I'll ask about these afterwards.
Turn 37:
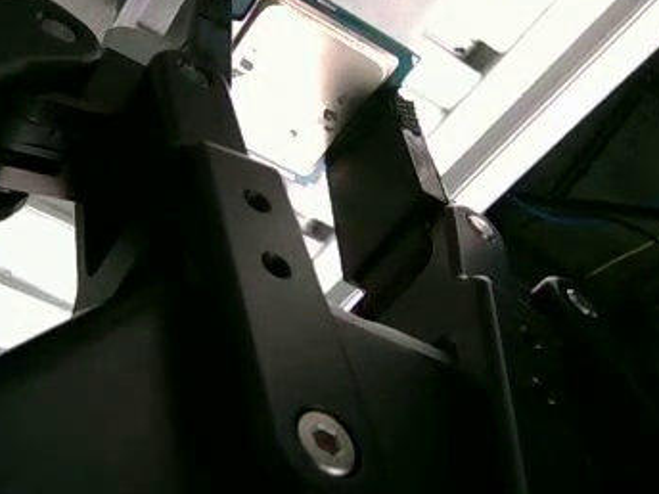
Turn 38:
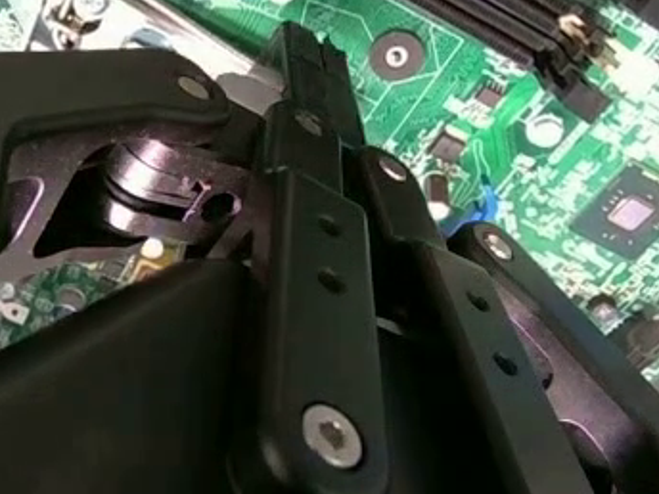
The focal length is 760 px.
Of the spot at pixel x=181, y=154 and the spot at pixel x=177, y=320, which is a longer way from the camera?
The spot at pixel x=181, y=154
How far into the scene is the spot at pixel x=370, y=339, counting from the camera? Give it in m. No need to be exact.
~0.09 m
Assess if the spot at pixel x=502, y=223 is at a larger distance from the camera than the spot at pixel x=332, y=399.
Yep
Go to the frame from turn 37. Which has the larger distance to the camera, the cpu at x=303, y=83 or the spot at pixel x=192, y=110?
The cpu at x=303, y=83
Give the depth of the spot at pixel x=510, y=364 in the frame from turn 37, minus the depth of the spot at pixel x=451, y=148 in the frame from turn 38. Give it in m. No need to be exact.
-0.09 m
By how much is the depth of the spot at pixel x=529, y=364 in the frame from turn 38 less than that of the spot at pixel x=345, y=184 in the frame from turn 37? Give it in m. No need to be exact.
0.06 m
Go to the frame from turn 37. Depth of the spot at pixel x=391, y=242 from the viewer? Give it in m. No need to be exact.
~0.14 m
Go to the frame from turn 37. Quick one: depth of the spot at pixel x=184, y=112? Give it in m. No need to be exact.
~0.10 m
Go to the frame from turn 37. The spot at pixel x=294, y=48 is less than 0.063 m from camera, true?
Nope
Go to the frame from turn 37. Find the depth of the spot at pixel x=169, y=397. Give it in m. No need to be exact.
~0.07 m
